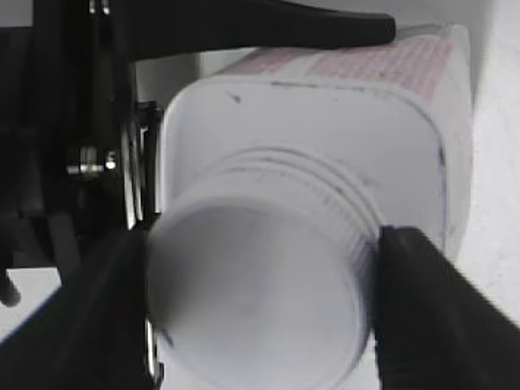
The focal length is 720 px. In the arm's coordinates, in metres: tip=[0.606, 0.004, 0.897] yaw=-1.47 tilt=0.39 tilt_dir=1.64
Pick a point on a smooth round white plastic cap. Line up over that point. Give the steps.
Smooth round white plastic cap: pixel (257, 308)
Where the gripper would land: (264, 283)
Gap right in the picture ≈ 0.001 m
Gap up in the picture ≈ -0.002 m
Picture right, in the arm's axes = (cos(yaw), sin(yaw)) = (cos(-1.47), sin(-1.47)) = (0.101, -0.995)
Picture up, in the arm's axes = (-sin(yaw), cos(yaw)) = (0.995, 0.101)
Move = gap right × picture right + gap up × picture up = 0.001 × (0.101, -0.995) + (-0.002) × (0.995, 0.101) = (-0.002, -0.001) m
New position = tip + move = (0.606, 0.004) + (-0.002, -0.001) = (0.604, 0.003) m
Length of the move = √((-0.002)² + (-0.001)²) = 0.002 m
Lined up before moving (within 0.02 m)? 0.002 < 0.02, so yes
